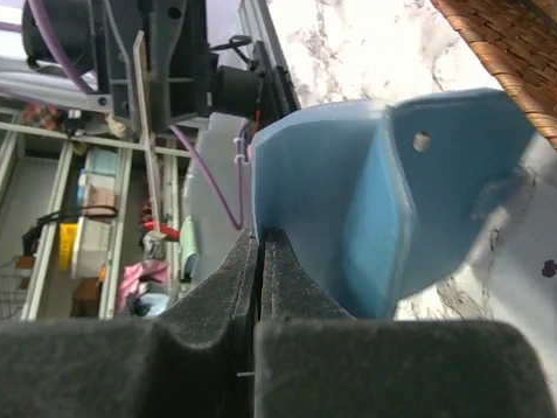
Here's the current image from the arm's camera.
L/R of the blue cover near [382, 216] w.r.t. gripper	right
